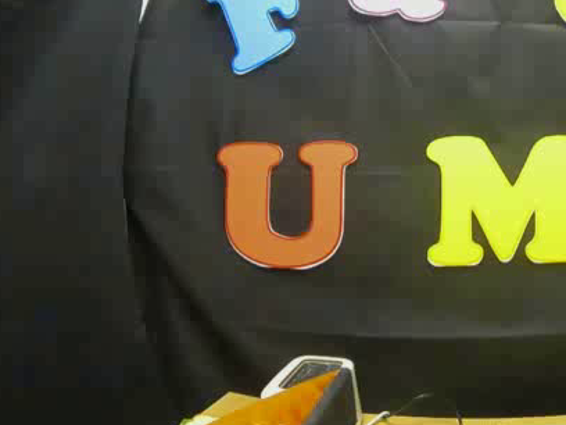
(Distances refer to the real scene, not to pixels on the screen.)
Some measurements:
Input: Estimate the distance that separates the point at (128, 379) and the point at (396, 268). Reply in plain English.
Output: Around 0.711 m.
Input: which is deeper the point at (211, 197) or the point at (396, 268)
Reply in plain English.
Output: That's the point at (211, 197).
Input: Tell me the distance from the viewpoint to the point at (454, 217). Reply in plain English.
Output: Looks like 0.827 m.
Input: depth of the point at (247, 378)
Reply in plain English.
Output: It's 0.981 m away.
